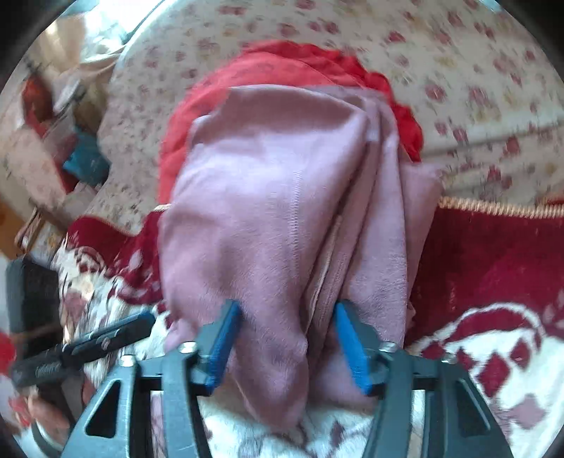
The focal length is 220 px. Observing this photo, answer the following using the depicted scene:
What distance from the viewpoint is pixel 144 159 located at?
1.427 ft

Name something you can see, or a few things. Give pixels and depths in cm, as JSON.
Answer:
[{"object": "pink garment", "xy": [268, 211], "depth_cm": 12.1}]

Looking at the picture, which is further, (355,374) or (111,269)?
(111,269)

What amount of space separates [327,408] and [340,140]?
17.9cm

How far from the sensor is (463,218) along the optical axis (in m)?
0.14

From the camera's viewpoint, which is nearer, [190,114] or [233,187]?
[233,187]

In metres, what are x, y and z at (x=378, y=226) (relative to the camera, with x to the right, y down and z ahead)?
(0.056, -0.012, 0.117)

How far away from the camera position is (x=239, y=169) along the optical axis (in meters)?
0.14

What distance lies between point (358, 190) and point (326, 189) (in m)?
0.02

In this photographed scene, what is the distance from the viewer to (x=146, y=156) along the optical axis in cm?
42.7

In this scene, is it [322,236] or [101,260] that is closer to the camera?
[322,236]

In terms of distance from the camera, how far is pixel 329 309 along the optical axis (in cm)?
11.1

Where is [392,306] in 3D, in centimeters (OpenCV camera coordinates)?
(6.0, 3.3, 10.4)

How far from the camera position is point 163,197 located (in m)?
0.27

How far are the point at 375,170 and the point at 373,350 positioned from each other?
0.349 feet

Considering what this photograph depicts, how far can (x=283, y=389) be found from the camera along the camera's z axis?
9.9 cm

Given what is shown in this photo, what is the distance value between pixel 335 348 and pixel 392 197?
9.7 centimetres

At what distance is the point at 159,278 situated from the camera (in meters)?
0.24
